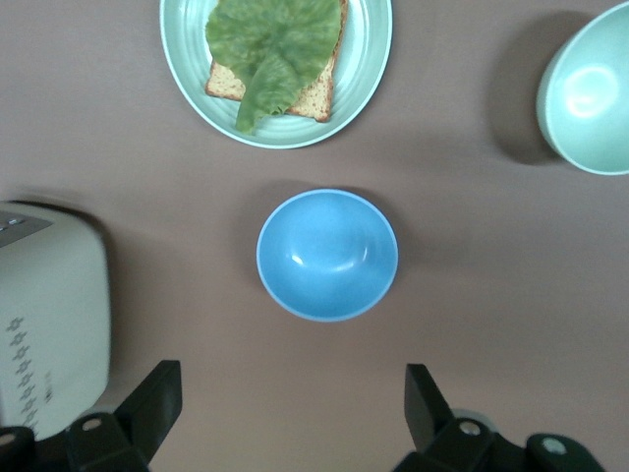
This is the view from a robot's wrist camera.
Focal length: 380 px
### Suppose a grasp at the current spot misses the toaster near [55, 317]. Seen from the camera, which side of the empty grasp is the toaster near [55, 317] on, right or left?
left

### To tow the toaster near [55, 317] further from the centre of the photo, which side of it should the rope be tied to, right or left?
left

